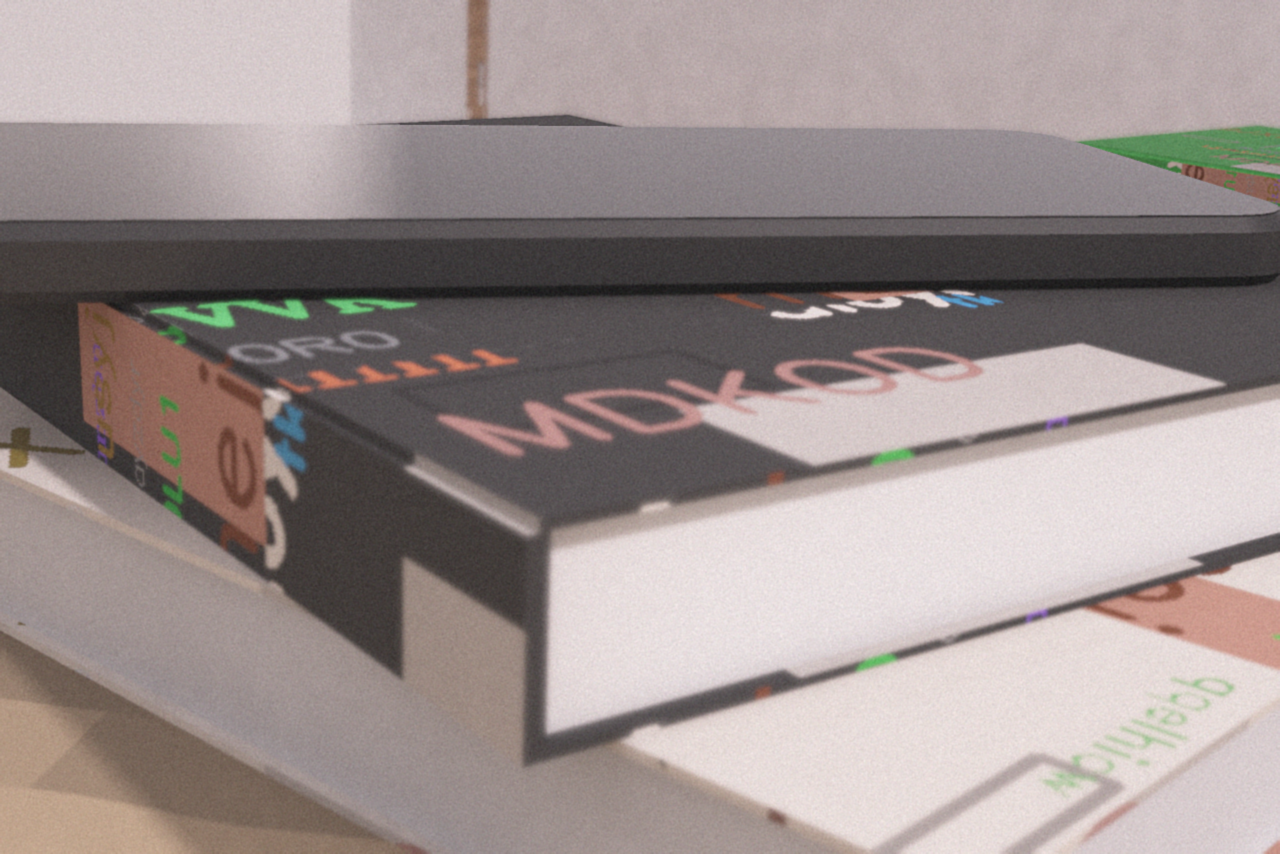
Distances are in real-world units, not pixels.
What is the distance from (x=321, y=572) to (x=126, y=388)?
43mm

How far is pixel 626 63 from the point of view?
4.67m

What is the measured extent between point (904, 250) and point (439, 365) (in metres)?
0.06

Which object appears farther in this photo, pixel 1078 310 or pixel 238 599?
pixel 1078 310

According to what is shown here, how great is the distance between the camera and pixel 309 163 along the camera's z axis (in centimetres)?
22.1

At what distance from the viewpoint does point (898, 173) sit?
231 millimetres

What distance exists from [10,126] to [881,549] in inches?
5.74

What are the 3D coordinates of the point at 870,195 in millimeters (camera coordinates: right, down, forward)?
(27, -27, 214)

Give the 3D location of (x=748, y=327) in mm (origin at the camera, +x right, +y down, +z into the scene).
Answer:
(11, -10, 184)

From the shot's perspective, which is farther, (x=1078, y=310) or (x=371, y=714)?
(x=1078, y=310)

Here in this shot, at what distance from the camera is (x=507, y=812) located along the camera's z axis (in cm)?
14.9

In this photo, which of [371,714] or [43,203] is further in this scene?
[43,203]

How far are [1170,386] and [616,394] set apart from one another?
0.167 feet

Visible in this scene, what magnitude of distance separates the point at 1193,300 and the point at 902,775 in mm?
92

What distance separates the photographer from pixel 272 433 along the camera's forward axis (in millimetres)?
158

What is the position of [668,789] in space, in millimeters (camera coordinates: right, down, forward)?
(2, 27, 136)

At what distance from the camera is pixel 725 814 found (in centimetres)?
13.2

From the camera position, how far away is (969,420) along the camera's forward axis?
15.4cm

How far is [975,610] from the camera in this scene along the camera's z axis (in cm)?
15.9

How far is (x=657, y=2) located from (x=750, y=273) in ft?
14.70

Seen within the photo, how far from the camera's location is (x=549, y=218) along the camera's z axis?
0.630 feet
